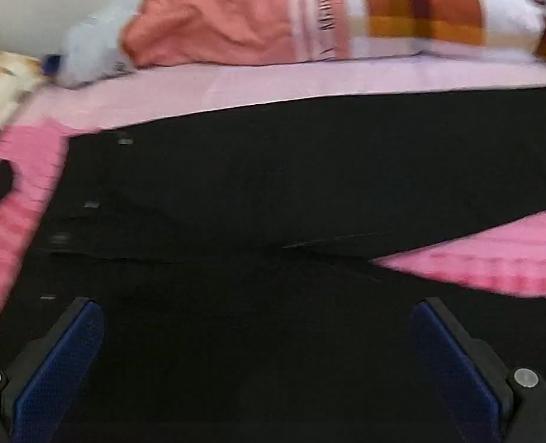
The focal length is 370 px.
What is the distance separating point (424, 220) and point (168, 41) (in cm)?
45.2

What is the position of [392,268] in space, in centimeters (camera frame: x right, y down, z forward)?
(8.8, 3.5, 25.6)

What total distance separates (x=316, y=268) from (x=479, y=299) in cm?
12.5

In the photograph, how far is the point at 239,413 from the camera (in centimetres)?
21.0

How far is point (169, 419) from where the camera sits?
212 millimetres

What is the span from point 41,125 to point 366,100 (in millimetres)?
450

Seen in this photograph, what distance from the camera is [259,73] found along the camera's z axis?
466 millimetres

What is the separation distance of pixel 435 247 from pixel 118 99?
46.8 cm

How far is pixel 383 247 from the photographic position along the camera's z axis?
0.917 ft

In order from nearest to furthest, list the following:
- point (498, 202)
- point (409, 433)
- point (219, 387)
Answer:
point (409, 433) < point (219, 387) < point (498, 202)

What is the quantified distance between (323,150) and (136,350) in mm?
249

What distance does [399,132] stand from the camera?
1.164 feet

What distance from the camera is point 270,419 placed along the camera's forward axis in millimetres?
205

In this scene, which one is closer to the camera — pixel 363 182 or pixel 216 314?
pixel 216 314

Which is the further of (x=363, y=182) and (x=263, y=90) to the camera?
(x=263, y=90)

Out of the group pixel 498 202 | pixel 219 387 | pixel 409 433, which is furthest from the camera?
pixel 498 202

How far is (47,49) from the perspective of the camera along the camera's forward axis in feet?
2.195

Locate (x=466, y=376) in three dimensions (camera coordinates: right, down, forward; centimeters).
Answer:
(4.7, 3.8, 7.4)

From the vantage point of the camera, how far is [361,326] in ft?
0.756

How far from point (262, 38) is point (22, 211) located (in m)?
0.390

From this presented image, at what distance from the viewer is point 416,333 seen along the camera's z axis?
0.347 feet

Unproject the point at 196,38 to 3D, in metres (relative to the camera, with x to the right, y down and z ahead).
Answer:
(-0.112, -0.270, 0.482)

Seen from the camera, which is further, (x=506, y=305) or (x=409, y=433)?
(x=506, y=305)
